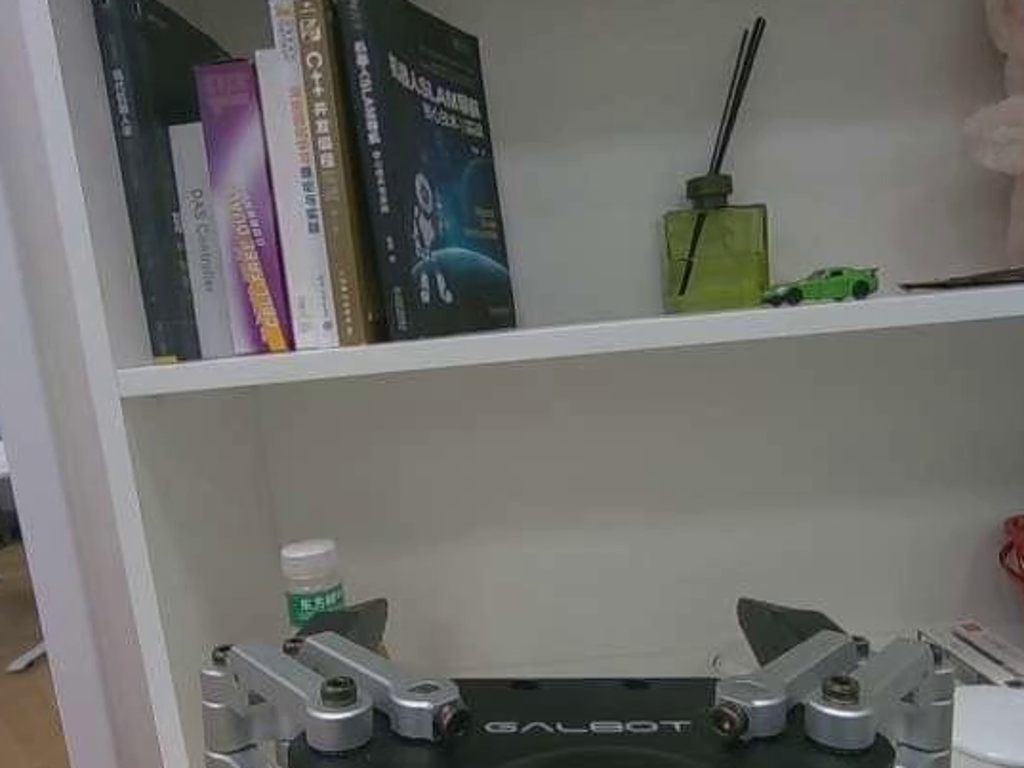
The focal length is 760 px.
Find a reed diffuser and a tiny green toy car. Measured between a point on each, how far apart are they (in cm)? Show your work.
Reed diffuser: at (716, 239), depth: about 66.1 cm
Tiny green toy car: at (830, 282), depth: about 50.2 cm
Difference in the image plane: about 8.1 cm
Depth difference = 66.1 - 50.2 = 15.9 cm
Total distance = sqrt(difference in the image plane^2 + depth difference^2) = sqrt(8.1^2 + 15.9^2) = 17.8 cm
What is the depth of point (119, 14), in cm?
49.4
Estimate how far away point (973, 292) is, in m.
0.448
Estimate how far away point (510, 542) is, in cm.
74.7
